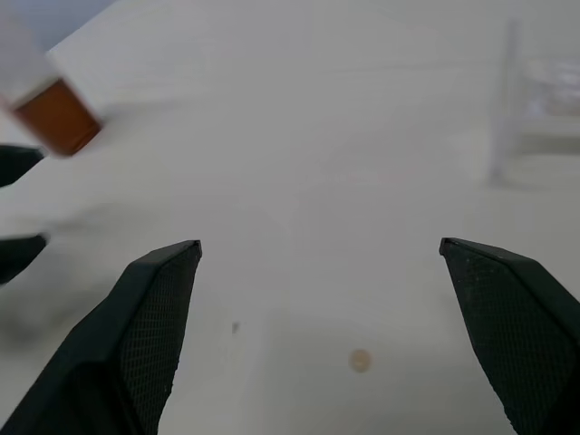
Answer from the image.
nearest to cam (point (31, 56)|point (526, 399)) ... point (526, 399)
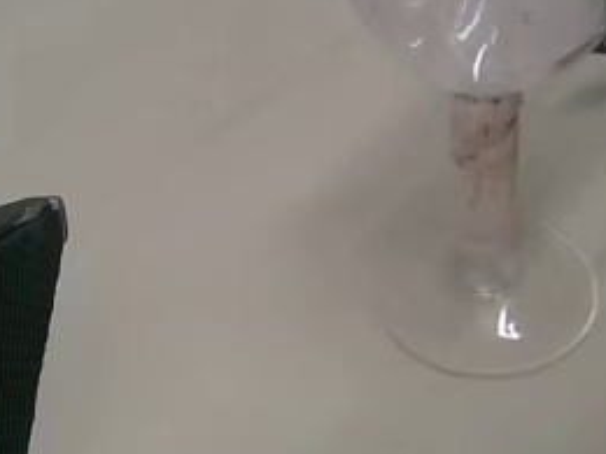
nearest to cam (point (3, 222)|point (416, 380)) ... point (3, 222)
